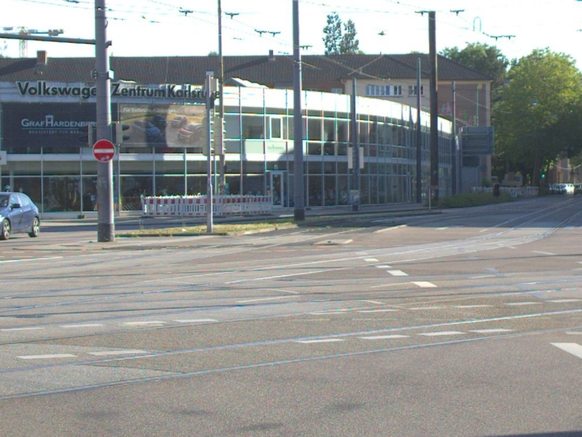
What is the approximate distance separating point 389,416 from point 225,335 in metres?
6.24

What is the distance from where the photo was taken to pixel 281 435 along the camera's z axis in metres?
11.6

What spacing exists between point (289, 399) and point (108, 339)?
5.29 metres

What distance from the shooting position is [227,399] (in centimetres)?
1339

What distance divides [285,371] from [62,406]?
9.02ft

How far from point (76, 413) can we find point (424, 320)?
27.4 feet

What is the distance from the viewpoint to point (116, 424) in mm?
11987

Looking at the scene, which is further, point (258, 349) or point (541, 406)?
point (258, 349)

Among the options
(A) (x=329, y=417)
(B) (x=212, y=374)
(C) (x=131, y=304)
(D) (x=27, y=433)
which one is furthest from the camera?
(C) (x=131, y=304)

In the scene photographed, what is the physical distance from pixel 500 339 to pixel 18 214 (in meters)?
37.8

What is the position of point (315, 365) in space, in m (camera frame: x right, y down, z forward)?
(0.20, 1.23, 15.65)

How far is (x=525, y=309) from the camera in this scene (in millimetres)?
22200

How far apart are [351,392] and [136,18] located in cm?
3678

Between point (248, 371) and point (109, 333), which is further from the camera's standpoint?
point (109, 333)

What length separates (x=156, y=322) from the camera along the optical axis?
20.5 meters

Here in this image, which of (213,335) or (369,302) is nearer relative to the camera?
(213,335)

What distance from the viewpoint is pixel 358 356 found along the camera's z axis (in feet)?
53.9

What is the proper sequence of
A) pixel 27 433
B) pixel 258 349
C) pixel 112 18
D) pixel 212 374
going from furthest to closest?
1. pixel 112 18
2. pixel 258 349
3. pixel 212 374
4. pixel 27 433

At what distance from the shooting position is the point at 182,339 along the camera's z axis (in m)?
18.3

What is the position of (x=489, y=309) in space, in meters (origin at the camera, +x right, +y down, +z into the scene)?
(2.39, 1.08, 22.40)

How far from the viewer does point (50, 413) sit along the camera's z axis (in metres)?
12.5

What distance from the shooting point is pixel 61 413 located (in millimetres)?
12628

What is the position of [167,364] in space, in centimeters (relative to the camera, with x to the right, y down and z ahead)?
(-105, 123, 1578)
